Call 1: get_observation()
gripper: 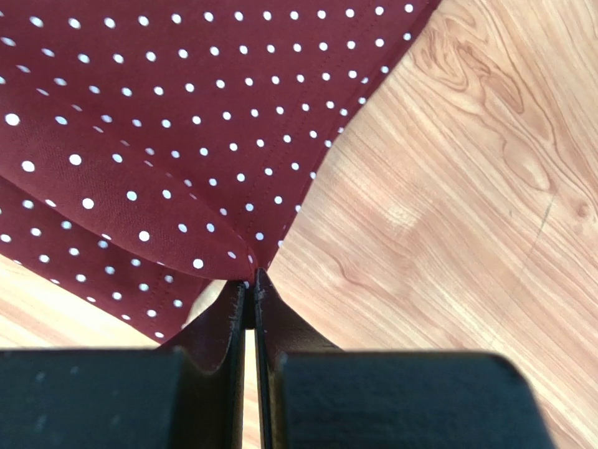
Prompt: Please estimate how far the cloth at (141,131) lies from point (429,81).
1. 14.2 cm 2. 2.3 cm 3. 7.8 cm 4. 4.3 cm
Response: 1

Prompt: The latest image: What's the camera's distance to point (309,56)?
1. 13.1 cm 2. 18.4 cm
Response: 2

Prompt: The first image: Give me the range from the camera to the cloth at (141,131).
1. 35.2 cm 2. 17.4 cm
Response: 2

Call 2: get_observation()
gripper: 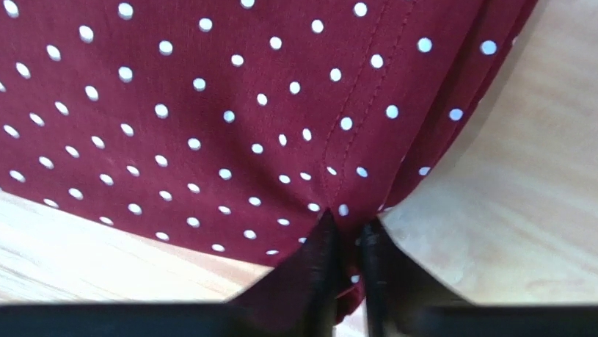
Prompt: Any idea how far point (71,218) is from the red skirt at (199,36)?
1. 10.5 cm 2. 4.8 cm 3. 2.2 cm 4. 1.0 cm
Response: 1

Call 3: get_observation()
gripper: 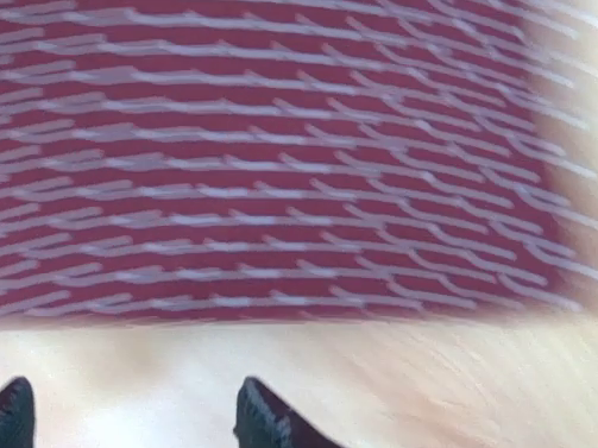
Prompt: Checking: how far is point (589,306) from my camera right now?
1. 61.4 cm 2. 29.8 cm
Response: 2

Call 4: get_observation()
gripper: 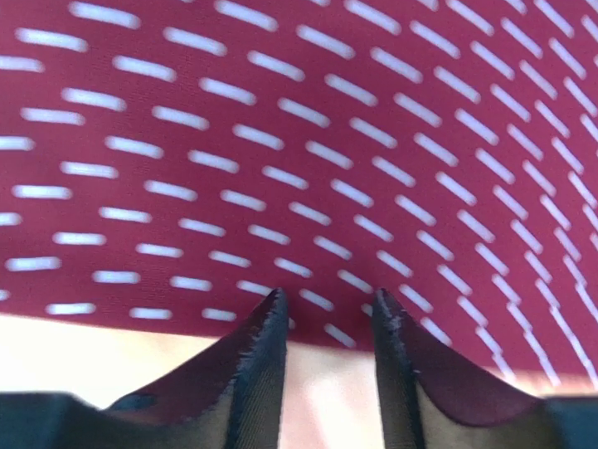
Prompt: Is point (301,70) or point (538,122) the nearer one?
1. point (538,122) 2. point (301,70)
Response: 2

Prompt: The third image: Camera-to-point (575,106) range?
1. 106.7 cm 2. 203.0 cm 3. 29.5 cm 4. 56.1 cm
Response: 3

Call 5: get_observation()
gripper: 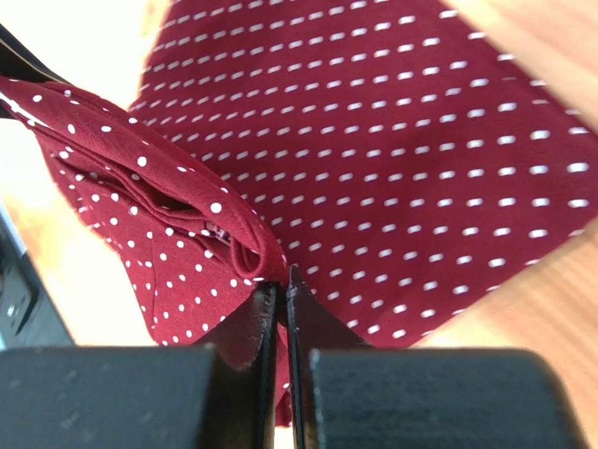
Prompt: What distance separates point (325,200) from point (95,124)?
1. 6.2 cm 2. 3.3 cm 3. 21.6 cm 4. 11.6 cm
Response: 4

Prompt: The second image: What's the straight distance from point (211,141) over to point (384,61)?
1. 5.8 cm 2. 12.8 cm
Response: 1

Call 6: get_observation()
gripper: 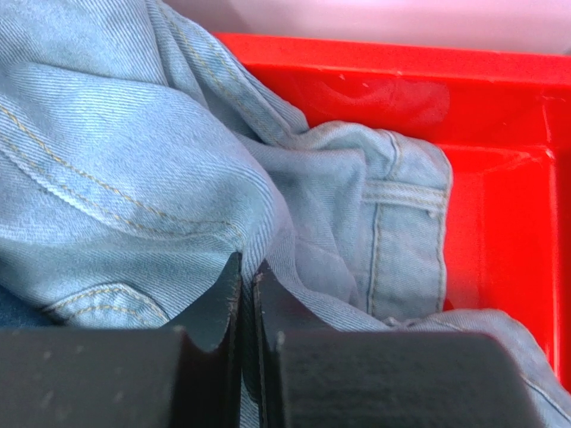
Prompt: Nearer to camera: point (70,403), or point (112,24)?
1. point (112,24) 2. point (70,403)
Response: 2

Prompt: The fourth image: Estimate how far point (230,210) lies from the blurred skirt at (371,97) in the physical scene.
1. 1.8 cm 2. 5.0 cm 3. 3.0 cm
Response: 2

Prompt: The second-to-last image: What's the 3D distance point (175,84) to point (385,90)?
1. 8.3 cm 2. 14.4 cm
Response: 2

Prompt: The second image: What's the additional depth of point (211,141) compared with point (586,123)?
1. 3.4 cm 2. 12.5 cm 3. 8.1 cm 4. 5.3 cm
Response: 1

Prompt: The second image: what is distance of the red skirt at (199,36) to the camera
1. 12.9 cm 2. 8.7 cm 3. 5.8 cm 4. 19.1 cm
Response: 1

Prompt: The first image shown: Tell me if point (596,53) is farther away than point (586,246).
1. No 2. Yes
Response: 1

